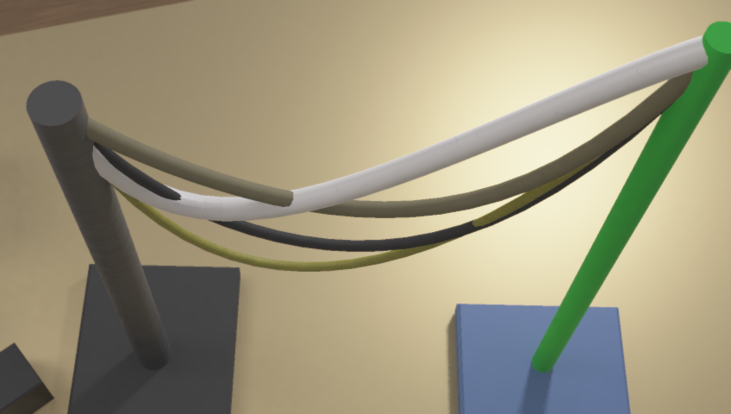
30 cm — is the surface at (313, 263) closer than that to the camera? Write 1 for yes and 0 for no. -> 0
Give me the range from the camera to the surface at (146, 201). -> 43.9 cm
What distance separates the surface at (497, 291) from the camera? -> 66.2 cm
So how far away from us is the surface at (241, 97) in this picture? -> 72.4 cm
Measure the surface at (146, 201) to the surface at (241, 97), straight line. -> 29.5 cm
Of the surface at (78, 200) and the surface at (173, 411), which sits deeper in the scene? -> the surface at (173, 411)
